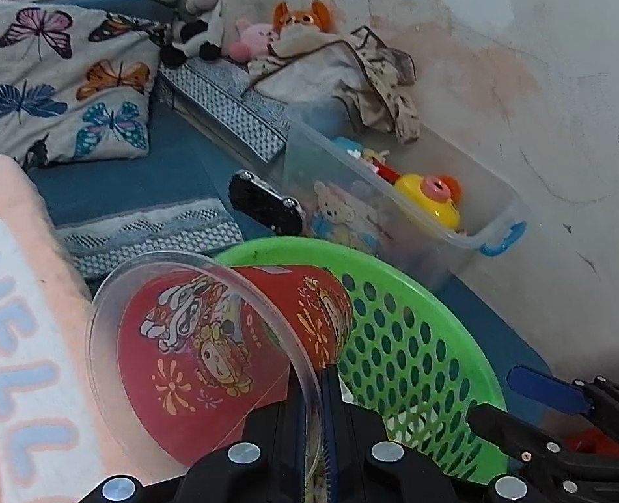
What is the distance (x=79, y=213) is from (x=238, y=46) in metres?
0.60

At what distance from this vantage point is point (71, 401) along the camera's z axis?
0.695 feet

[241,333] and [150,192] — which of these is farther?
[150,192]

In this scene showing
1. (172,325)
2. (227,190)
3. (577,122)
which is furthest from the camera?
(227,190)

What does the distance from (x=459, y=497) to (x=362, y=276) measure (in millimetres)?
313

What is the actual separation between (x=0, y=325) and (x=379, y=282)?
33.5 centimetres

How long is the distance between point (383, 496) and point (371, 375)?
0.36 metres

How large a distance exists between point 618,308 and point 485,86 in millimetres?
539

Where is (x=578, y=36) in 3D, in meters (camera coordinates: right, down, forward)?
(0.501, -0.411, 0.544)

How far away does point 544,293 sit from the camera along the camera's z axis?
30.35 inches

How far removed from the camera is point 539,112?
0.66m

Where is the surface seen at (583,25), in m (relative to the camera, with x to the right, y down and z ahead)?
(0.507, -0.430, 0.527)

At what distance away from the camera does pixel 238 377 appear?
15.8cm

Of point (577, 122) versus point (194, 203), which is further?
point (194, 203)

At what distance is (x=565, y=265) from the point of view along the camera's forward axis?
28.30 inches

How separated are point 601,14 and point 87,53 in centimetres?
115.8

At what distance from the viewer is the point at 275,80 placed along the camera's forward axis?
889mm

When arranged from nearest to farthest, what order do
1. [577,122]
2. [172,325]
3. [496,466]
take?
[172,325] → [496,466] → [577,122]

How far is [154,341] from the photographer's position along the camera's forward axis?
15.1 centimetres

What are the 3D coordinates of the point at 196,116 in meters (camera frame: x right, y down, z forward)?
(-0.314, -0.381, 1.051)

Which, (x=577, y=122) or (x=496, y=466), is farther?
(x=577, y=122)

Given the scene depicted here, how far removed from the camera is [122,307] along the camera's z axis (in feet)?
0.46

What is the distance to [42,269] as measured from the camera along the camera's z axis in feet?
0.90
